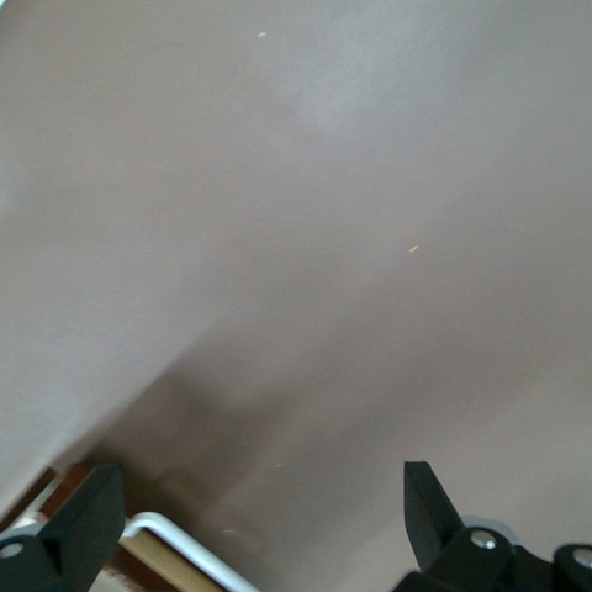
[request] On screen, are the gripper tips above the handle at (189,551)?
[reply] Yes.
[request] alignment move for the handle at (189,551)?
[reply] 9.0 centimetres to the left and 21.7 centimetres down should do it.
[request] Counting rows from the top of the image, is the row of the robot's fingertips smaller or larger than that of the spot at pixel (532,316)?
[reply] The row number is larger for the robot's fingertips.
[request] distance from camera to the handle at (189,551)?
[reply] Roughly 45.5 centimetres from the viewpoint.
